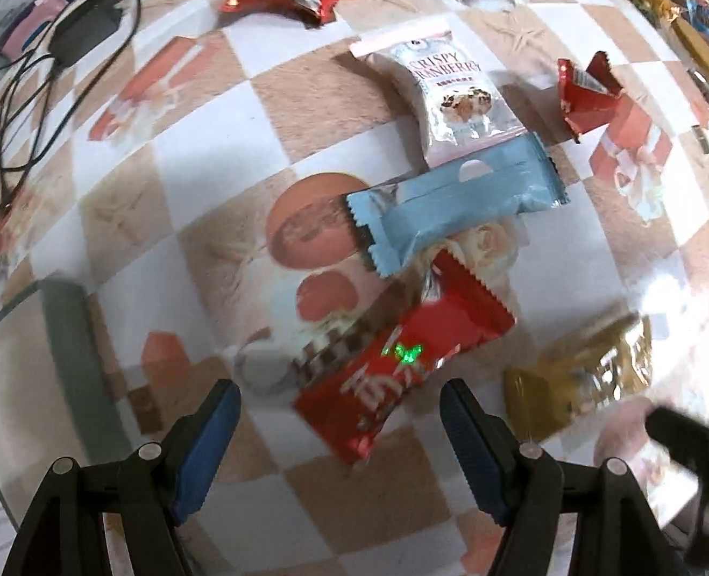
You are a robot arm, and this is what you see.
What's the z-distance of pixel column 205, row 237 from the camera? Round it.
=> approx. 14 cm
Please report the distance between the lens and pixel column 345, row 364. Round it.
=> approx. 14 cm
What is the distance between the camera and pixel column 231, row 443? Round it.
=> approx. 14 cm
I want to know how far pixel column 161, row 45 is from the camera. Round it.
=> approx. 15 cm
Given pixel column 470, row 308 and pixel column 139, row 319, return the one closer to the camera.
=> pixel column 470, row 308
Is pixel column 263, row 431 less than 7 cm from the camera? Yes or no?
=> no
